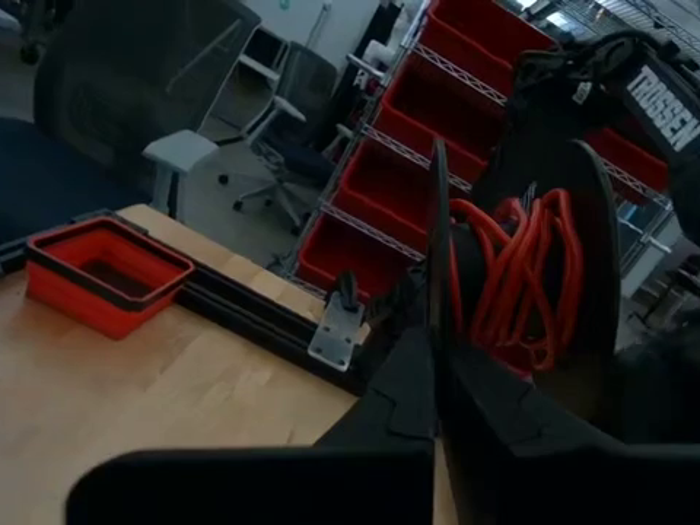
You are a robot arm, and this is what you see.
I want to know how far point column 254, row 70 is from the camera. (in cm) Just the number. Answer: 441
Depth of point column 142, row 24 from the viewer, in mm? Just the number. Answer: 1304
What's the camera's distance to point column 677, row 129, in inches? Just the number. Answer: 10
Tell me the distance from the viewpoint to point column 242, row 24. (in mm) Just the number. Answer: 1271
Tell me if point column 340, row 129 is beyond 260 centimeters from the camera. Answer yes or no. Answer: yes
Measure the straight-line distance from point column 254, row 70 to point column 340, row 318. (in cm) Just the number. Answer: 427
